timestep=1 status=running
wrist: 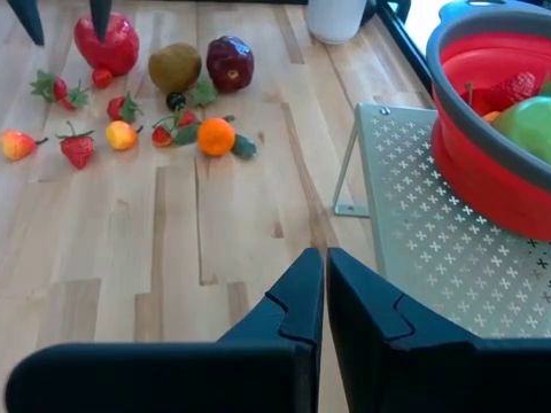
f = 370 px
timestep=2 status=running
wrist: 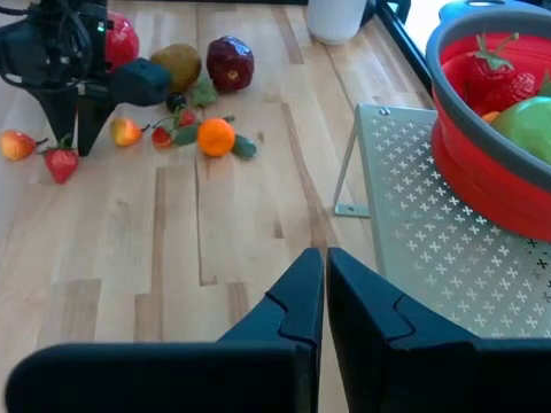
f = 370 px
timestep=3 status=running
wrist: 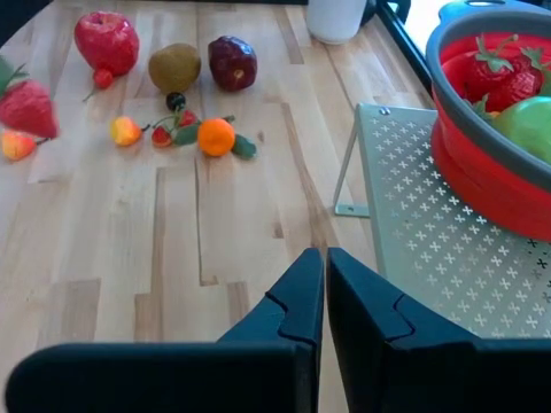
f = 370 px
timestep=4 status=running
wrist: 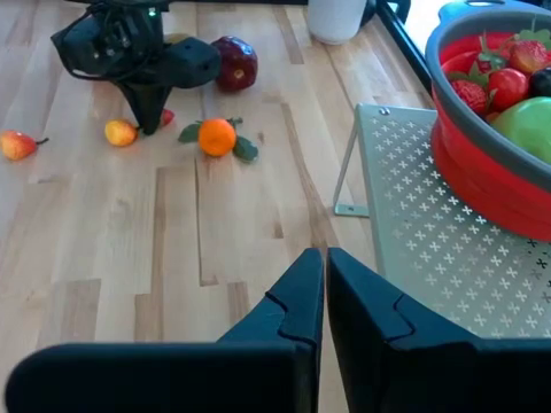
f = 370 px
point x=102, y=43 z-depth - 35.4 cm
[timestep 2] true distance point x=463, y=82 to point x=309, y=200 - 20.2 cm
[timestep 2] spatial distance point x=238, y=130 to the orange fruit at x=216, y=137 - 6.0 cm
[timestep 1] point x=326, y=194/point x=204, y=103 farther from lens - point x=204, y=103
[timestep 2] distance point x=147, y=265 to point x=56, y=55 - 20.2 cm
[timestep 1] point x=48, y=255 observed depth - 35.9 cm
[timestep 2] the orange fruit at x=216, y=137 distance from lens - 43.0 cm
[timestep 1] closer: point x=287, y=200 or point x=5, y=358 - point x=5, y=358
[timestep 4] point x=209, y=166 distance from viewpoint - 44.1 cm
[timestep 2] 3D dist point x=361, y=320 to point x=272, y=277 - 29.6 cm
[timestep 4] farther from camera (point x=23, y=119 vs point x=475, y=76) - point x=23, y=119
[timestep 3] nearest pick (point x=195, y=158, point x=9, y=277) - point x=9, y=277
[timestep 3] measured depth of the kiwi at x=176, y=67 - 48.5 cm
